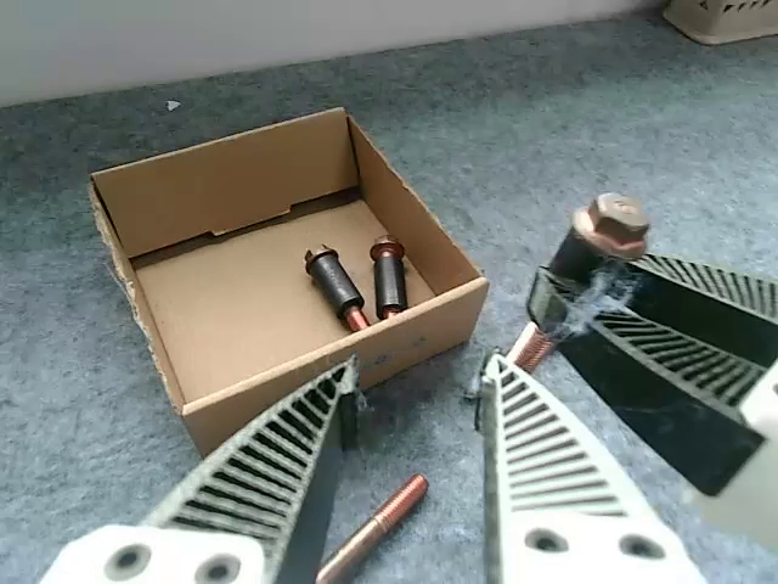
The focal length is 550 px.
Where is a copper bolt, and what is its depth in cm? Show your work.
Pixel: (523, 355)
Edge pixels: (518, 338), (542, 359)
Apparent size = √((542 - 518)² + (359 - 338)²) = 32 px
Real size ≈ 1.7 cm
Distance from the camera = focal length · real size / apparent size = 550 · 1.7 / 32 = 29.2 cm
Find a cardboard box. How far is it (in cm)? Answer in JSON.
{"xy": [209, 225], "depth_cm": 32.7}
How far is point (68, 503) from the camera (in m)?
0.24
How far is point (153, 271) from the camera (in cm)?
31.6
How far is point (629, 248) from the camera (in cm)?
14.5
